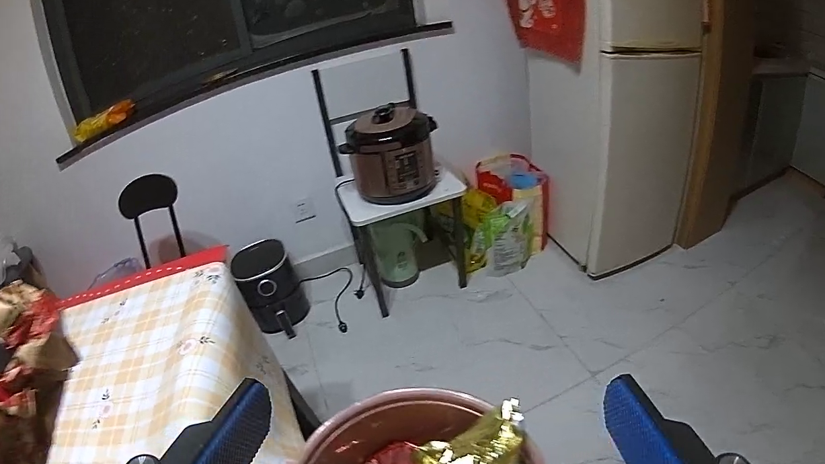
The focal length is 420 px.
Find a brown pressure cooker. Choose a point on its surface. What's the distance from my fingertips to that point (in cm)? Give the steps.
Where the fingertips would meet: pixel (436, 375), depth ≈ 12.9 cm
Brown pressure cooker: pixel (395, 156), depth ≈ 118.8 cm
Ahead = object depth − fingertip depth = 118.8 − 12.9 = 105.9 cm
Right of the fingertips ≈ -11.3 cm
Down from the fingertips ≈ -34.5 cm
Distance = √(ahead² + right² + down²) = √(105.9² + (-11.3)² + (-34.5)²) = 111.9 cm
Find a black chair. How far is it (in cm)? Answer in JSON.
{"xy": [147, 195], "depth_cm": 104.0}
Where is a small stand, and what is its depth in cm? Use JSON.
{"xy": [404, 204], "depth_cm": 129.8}
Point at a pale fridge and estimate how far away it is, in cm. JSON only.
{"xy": [632, 83], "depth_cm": 107.3}
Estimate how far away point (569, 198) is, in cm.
150.7
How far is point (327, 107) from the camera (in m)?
1.410
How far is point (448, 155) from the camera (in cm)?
169.4
